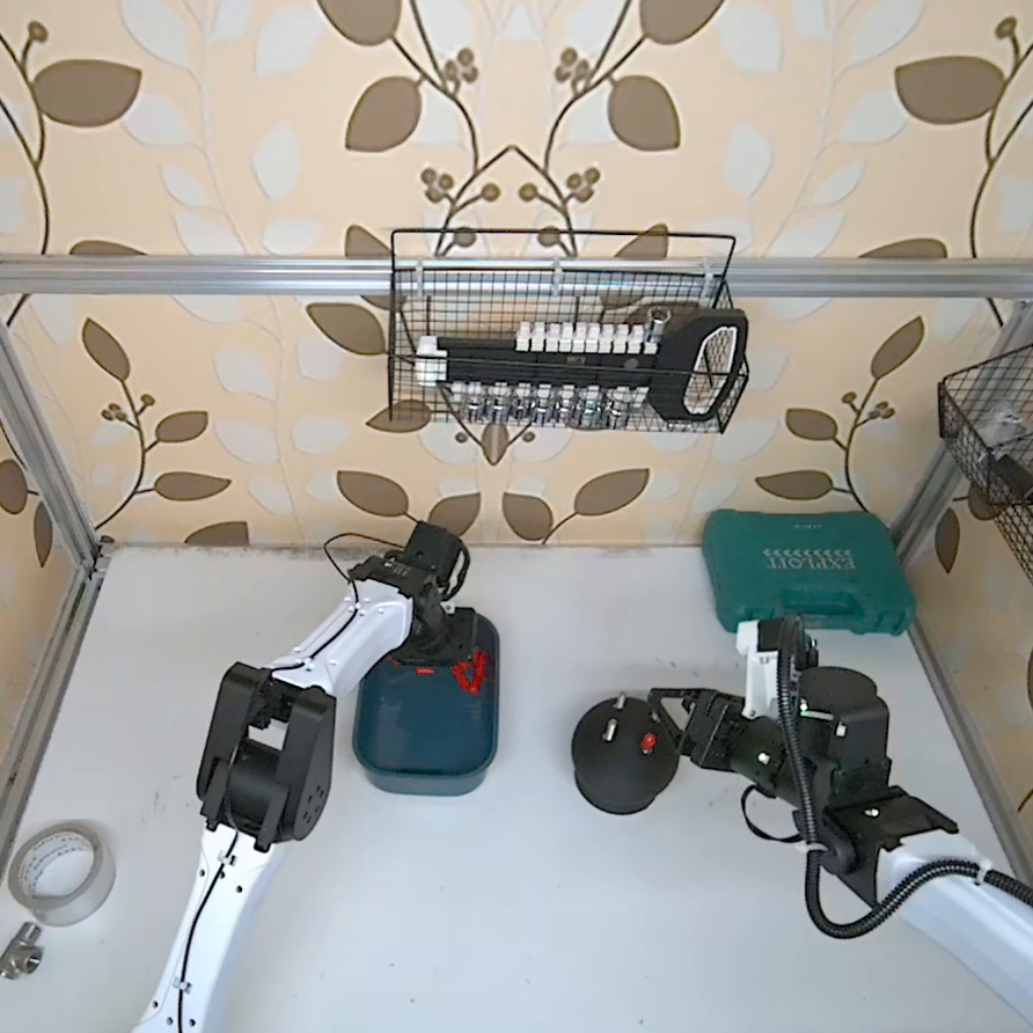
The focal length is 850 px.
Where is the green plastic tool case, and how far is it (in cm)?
(832, 570), 113.7 cm
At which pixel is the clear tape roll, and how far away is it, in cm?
(64, 871), 92.4 cm
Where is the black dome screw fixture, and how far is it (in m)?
(613, 755), 0.903 m
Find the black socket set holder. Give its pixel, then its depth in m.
(593, 372), 0.860 m
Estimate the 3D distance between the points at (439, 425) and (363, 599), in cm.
42.5
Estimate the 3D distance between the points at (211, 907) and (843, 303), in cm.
93.1
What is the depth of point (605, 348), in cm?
83.8
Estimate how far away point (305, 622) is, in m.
0.753
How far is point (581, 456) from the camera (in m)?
1.146
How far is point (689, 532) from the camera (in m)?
1.241
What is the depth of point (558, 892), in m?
0.909
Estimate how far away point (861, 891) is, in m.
0.624
